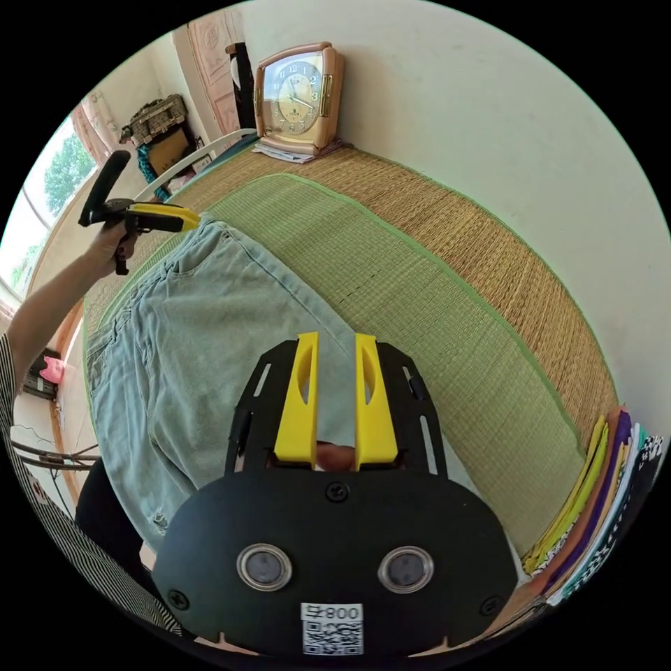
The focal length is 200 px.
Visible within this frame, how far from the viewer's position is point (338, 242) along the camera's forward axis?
0.278 m

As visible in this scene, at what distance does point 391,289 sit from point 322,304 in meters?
0.092

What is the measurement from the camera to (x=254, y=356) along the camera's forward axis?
22.7cm

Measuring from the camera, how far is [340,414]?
200 millimetres

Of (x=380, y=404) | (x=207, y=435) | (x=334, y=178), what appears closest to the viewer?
(x=380, y=404)

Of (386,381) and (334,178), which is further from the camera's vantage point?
(334,178)

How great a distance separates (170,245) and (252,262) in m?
0.291

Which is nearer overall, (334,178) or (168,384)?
(168,384)

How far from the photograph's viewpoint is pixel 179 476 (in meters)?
0.162

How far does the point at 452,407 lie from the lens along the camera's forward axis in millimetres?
191

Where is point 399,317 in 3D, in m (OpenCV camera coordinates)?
(0.082, -0.030, 0.232)

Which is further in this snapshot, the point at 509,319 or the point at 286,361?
the point at 509,319

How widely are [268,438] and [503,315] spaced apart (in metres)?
0.317

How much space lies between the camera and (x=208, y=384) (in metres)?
0.214

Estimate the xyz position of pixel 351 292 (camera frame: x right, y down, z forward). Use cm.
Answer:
(2.5, -6.4, 25.1)

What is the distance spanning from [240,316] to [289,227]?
0.177 m

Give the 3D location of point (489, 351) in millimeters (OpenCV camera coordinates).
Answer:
(199, 13, 203)

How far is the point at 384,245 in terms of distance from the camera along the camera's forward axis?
26.8 cm

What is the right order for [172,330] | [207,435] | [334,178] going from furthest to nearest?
[334,178]
[172,330]
[207,435]

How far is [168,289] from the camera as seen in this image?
265 millimetres

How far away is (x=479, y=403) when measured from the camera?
188mm

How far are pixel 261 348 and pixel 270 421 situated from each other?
0.570ft

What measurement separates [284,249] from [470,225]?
0.337 metres
